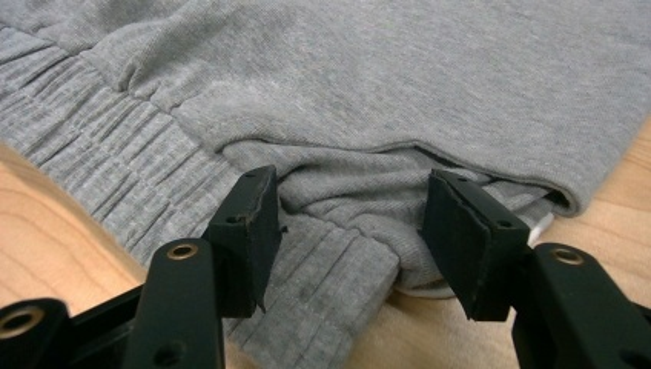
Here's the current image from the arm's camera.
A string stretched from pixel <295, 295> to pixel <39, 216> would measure 0.100 m.
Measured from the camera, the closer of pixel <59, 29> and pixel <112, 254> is pixel <112, 254>.
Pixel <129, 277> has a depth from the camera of 0.102 m.
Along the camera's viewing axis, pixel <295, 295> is 0.086 m out.
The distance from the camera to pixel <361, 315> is 0.082 m.
